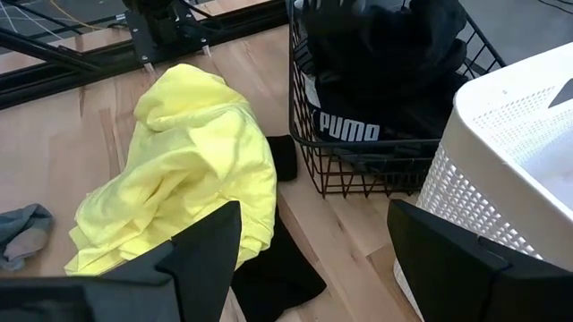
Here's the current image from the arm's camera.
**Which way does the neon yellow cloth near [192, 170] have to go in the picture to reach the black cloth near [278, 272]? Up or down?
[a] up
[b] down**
b

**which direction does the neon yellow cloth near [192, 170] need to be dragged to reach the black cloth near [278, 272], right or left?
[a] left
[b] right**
b

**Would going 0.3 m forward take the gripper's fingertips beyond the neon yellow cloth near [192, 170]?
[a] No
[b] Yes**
b

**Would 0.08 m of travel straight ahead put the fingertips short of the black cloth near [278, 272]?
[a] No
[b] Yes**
b

